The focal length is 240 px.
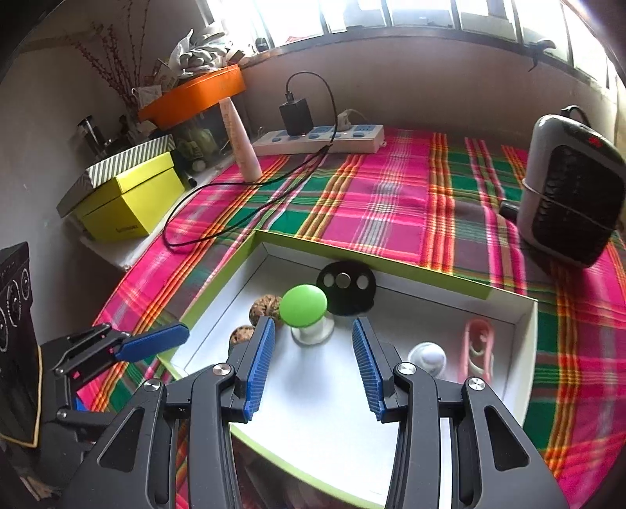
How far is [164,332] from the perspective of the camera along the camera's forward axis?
14.0 cm

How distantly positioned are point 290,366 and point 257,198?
242mm

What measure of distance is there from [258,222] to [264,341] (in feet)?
0.69

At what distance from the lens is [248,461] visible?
0.12 metres

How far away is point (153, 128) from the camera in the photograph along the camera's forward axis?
1.399 feet

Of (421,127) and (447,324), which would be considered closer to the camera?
(447,324)

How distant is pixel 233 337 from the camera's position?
15.8cm

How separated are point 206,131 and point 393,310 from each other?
0.53 metres

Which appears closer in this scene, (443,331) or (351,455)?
(351,455)

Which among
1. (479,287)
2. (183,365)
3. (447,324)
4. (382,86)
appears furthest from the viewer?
(382,86)

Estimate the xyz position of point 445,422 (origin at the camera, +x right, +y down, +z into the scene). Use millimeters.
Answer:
(86, 103, 111)

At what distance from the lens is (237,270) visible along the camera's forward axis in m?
0.21

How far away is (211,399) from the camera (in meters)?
0.06

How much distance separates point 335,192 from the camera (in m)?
0.29

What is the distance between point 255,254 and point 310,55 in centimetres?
47.3

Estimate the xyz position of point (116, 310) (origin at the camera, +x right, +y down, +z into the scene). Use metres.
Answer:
(-0.280, 0.069, 0.257)

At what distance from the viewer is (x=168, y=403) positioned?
0.06 meters

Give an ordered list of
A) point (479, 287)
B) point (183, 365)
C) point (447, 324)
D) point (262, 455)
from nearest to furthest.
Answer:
point (262, 455) < point (479, 287) < point (447, 324) < point (183, 365)

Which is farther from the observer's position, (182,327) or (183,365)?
(183,365)

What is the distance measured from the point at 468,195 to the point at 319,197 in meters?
0.18

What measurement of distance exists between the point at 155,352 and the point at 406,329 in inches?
7.05

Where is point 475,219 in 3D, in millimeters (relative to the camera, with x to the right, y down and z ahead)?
(171, -44, 206)

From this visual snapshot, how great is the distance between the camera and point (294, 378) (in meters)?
0.16
